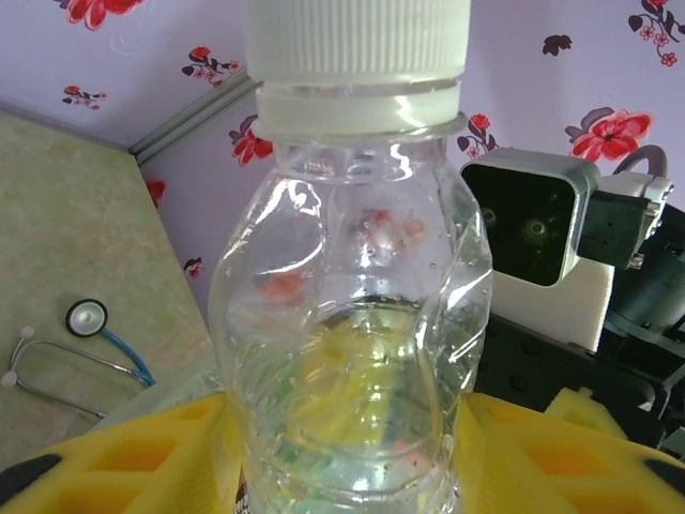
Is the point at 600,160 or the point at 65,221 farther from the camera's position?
the point at 600,160

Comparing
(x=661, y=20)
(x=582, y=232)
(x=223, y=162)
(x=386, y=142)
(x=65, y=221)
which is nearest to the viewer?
(x=386, y=142)

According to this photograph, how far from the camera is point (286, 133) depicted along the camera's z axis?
0.219 ft

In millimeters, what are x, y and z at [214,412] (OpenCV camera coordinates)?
(-24, 29, 79)

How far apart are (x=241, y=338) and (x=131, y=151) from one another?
850 millimetres

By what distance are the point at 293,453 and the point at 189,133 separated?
2.696ft

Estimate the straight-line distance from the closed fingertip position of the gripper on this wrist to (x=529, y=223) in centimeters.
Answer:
8.8

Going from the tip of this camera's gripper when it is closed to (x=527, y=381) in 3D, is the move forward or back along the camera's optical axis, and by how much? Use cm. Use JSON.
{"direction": "forward", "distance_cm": 5.8}

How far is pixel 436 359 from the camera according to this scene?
0.078m

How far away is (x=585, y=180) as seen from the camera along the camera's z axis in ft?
0.430

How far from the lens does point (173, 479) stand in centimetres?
5.8

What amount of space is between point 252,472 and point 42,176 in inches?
24.89

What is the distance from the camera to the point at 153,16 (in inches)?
21.91

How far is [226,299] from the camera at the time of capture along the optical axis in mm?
75

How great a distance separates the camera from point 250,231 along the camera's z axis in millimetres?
75

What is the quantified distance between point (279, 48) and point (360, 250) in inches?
1.32

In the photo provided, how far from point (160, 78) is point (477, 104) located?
511 mm

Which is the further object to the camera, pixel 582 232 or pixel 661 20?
pixel 661 20

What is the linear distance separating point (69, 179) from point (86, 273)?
15.4cm

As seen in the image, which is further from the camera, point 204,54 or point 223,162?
point 223,162

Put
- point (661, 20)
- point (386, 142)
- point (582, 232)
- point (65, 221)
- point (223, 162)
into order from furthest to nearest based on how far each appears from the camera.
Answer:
point (223, 162), point (661, 20), point (65, 221), point (582, 232), point (386, 142)

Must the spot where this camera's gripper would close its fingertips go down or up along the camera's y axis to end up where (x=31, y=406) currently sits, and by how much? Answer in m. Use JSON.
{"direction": "down", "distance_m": 0.119}

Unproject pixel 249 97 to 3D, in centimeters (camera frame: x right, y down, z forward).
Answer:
(-17.0, -29.2, 77.1)

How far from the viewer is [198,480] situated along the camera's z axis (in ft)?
0.215

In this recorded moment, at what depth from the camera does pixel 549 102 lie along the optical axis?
644 millimetres

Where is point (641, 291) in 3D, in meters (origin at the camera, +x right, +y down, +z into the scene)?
(0.136, 0.016, 0.189)

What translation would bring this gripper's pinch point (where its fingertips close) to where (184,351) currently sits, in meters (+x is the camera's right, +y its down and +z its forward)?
(-0.246, 0.117, 0.554)
